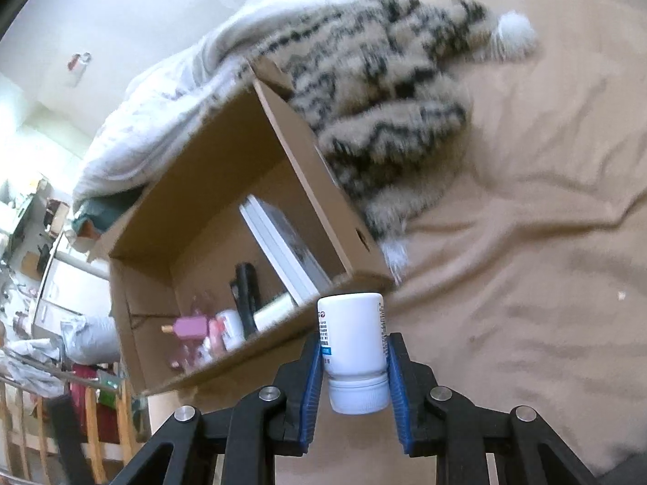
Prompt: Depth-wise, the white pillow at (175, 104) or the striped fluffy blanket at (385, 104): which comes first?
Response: the striped fluffy blanket

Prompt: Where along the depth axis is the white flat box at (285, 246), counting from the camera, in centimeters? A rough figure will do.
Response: 22 centimeters

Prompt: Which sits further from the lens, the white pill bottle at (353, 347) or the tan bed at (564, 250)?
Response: the tan bed

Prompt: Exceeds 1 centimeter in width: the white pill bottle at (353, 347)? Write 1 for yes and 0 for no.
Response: 1

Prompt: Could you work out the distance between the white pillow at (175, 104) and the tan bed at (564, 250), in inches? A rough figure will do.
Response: 31 inches

